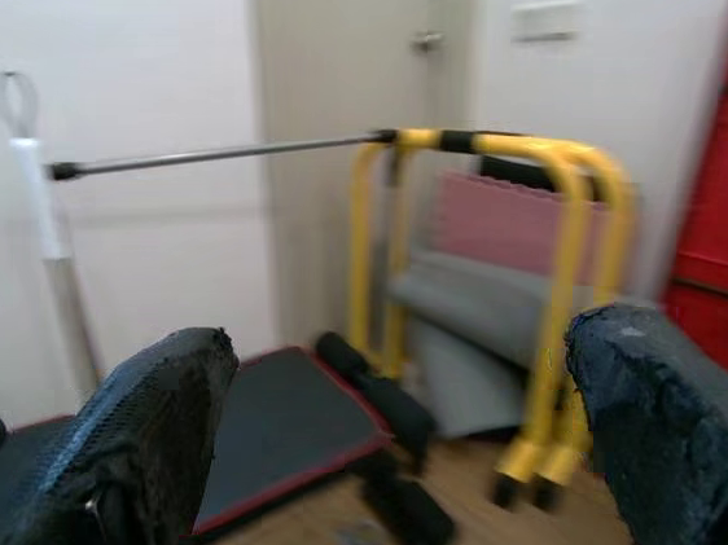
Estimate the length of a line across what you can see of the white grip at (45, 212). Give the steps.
Real span ≈ 14.9 cm
Edge pixels: (24, 137), (58, 258)
Span in the image = sqrt((58 - 24)^2 + (258 - 137)^2) = 126 px
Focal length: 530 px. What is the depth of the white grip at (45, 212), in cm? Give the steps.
Depth = focal length * real span / span in the image = 530 * 14.9 / 126 = 62.7 cm
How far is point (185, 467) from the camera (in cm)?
7.8
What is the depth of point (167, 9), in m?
0.88
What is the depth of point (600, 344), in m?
0.09
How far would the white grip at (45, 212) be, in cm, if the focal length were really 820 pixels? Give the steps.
Depth = focal length * real span / span in the image = 820 * 14.9 / 126 = 97.0 cm
